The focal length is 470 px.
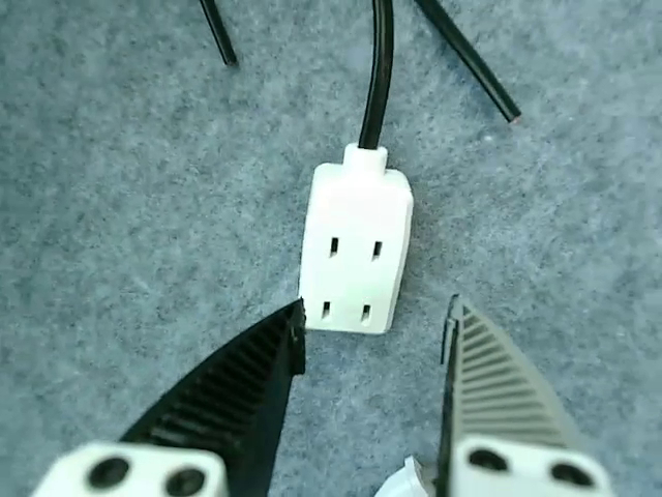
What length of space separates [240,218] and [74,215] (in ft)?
0.188

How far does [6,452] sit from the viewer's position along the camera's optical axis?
0.192 metres

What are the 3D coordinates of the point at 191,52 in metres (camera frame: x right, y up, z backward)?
(-0.043, 0.060, -0.143)

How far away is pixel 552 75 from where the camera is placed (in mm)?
138

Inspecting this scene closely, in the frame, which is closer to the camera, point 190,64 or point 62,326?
point 190,64

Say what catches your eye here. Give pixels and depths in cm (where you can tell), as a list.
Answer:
- black cord [377, 71]
- white socket [357, 243]: 13.1 cm

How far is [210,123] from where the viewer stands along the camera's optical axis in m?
0.149

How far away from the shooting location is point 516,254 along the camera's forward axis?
0.505 feet

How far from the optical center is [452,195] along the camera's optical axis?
150mm

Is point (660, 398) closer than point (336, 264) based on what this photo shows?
No

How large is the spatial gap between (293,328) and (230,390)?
0.027m

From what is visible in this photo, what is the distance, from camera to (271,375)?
0.336ft

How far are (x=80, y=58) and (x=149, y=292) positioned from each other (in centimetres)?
7.9

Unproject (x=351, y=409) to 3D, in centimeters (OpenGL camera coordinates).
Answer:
(0.7, -6.0, -17.5)

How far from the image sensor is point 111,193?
158 millimetres

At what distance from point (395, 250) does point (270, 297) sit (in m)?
0.054

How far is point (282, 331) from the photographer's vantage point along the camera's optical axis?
0.117 m

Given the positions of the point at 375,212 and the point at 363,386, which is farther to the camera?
the point at 363,386
